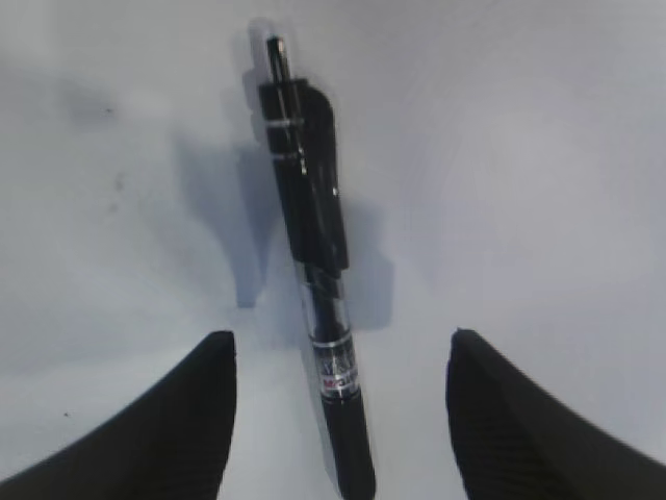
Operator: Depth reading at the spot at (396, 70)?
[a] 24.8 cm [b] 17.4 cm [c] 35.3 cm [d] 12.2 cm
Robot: d
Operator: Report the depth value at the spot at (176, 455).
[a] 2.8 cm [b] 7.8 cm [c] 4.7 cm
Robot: b
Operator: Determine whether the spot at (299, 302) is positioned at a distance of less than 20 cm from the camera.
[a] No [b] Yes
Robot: b
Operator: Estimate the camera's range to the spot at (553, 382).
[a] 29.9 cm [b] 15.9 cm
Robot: b
